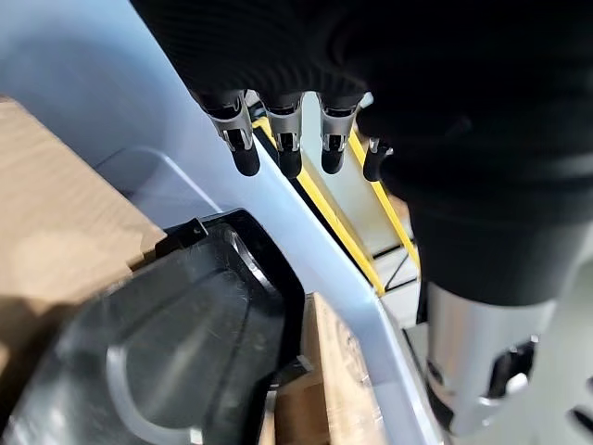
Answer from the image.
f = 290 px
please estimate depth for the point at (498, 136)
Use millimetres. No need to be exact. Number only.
47
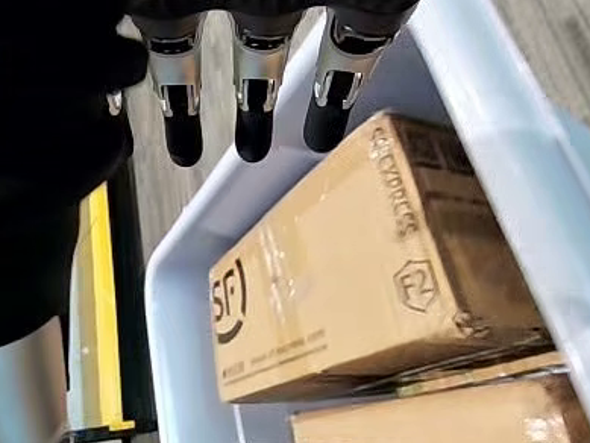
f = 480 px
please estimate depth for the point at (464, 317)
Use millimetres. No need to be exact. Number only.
233
